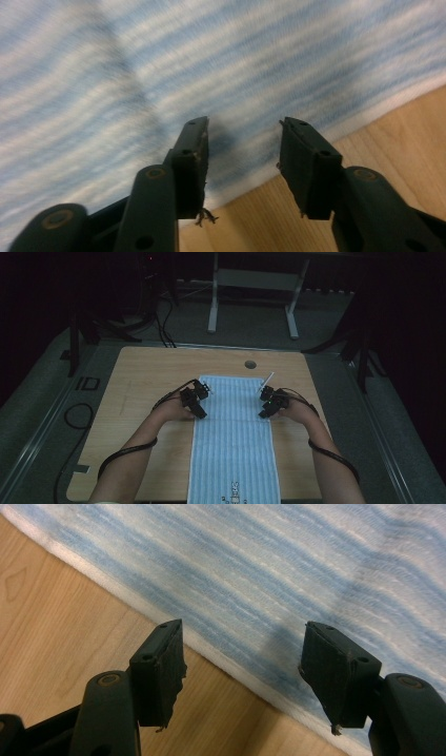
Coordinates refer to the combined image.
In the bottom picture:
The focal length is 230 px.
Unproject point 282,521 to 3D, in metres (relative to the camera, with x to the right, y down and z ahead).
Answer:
(0.032, -0.059, 0.123)

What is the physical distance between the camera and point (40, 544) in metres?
0.134

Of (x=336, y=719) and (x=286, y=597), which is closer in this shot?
(x=336, y=719)

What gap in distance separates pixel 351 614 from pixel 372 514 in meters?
0.054

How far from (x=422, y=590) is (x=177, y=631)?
0.125 meters

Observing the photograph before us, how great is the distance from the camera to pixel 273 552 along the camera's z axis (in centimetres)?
12.3

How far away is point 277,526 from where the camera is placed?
4.85 inches

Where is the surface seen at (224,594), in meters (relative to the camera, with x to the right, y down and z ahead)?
(0.001, -0.019, 0.125)

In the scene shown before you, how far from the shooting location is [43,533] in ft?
0.438

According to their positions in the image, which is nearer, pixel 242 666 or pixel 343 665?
pixel 343 665

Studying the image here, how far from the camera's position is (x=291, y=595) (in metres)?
0.122

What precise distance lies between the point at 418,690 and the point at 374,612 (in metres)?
0.066

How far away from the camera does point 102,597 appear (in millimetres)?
131

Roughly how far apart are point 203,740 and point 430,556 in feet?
0.503

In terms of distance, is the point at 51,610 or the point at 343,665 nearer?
the point at 343,665

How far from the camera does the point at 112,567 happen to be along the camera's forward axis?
0.130m

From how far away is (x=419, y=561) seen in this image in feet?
0.380

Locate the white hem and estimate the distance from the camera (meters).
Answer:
(221, 657), 0.125 meters
